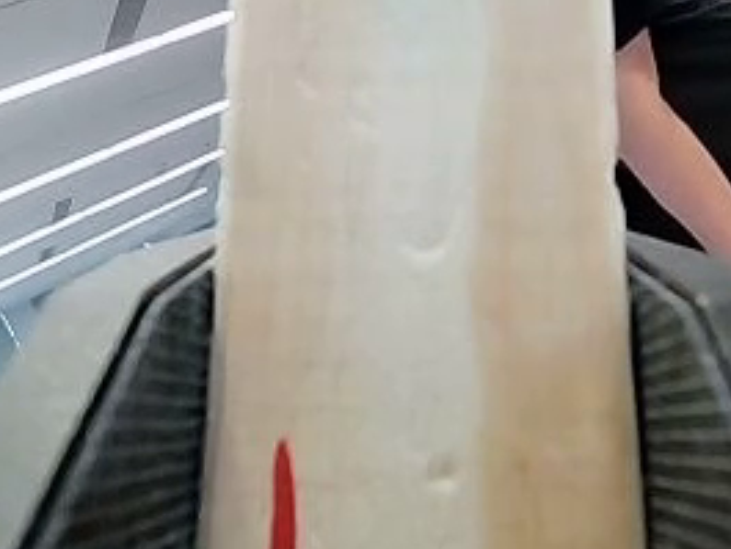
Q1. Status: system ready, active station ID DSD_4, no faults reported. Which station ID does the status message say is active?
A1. DSD_4

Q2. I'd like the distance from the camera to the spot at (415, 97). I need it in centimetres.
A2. 8.0 cm

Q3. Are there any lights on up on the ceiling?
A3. Yes, several long strips.

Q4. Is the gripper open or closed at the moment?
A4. Open, with its jaws apart.

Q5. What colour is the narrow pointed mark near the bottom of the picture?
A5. The narrow pointed mark is red.

